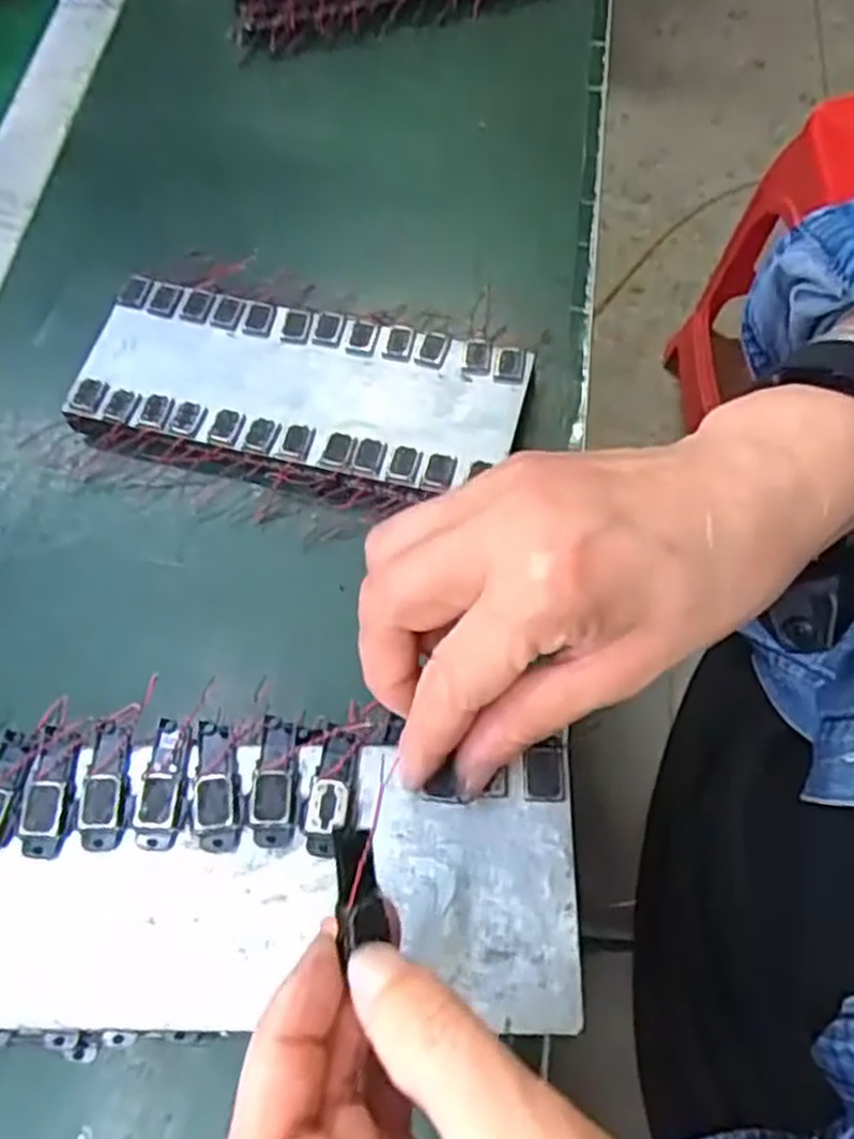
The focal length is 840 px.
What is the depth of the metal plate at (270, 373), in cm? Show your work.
Opposite edges: (83, 361), (513, 444)
Actual size ≈ 20.2 cm
Apparent size = √((513 − 83)² + (444 − 361)²) = 438 px
Distance = focal length × actual size / apparent size = 840 × 20.2 / 438 = 38.7 cm
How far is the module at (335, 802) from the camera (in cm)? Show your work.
Opposite edges: (338, 733), (325, 858)
Actual size ≈ 3.9 cm
Apparent size = √((338 − 325)² + (858 − 733)²) = 126 px
Distance = focal length × actual size / apparent size = 840 × 3.9 / 126 = 26.0 cm
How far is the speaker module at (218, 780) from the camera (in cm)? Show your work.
Opposite edges: (212, 723), (216, 853)
Actual size ≈ 4.1 cm
Apparent size = √((216 − 212)² + (853 − 723)²) = 130 px
Distance = focal length × actual size / apparent size = 840 × 4.1 / 130 = 26.5 cm
